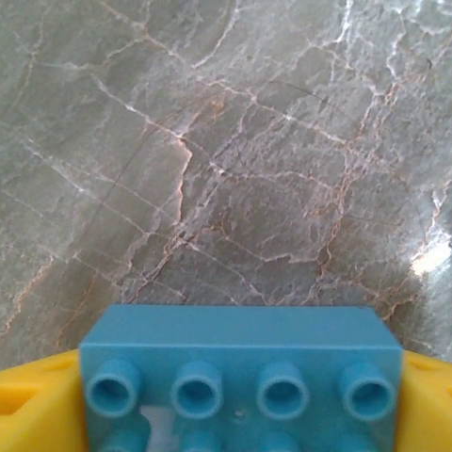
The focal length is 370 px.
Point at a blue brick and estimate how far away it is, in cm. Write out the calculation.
Position in the image: (184, 379)
Opposite edges: (82, 378), (399, 378)
Apparent size = 399 - 82 = 317 px
Real size ≈ 6.3 cm
Depth = focal length · real size / apparent size = 370 · 6.3 / 317 = 7.4 cm
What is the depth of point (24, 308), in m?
0.09
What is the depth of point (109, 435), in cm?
7.4
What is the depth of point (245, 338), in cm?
7.3
